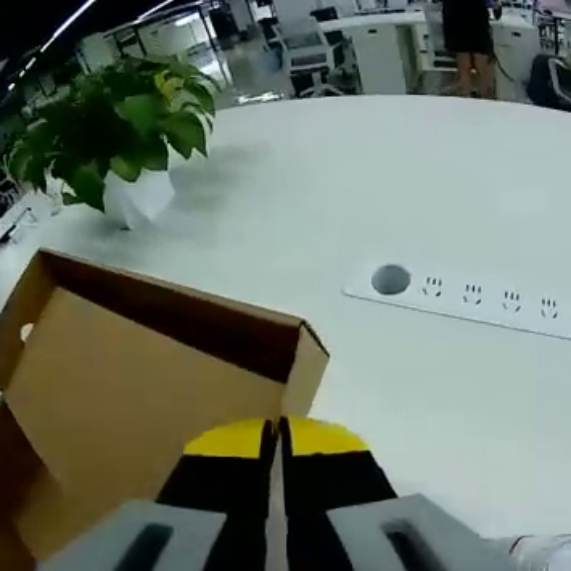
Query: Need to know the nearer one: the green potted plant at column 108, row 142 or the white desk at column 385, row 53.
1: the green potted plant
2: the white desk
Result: 1: the green potted plant
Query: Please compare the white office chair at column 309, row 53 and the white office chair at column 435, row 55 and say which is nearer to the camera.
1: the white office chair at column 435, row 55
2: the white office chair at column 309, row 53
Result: 1: the white office chair at column 435, row 55
